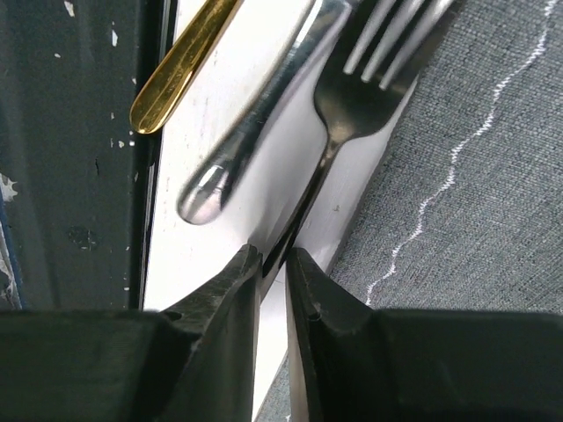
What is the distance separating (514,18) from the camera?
3.53 inches

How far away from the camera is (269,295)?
16.5 centimetres

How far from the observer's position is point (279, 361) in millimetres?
195

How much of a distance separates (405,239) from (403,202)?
1.7 centimetres

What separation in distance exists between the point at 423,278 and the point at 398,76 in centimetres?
8.5

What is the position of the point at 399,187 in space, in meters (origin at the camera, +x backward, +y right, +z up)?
(-0.123, 0.043, 0.007)

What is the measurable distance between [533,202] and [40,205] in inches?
7.82

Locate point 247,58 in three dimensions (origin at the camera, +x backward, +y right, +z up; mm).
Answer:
(-106, -10, 46)

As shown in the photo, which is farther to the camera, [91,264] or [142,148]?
[91,264]

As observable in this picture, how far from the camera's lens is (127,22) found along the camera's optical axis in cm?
10.5

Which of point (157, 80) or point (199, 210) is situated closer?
point (157, 80)

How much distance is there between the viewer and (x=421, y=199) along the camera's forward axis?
125 mm

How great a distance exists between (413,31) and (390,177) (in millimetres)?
46

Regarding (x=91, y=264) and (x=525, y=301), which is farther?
(x=91, y=264)

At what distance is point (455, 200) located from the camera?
4.85 inches

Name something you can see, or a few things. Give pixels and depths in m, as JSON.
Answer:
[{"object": "fork", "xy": [369, 79], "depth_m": 0.103}]

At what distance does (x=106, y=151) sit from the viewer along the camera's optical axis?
0.133 m

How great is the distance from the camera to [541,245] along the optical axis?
128 millimetres
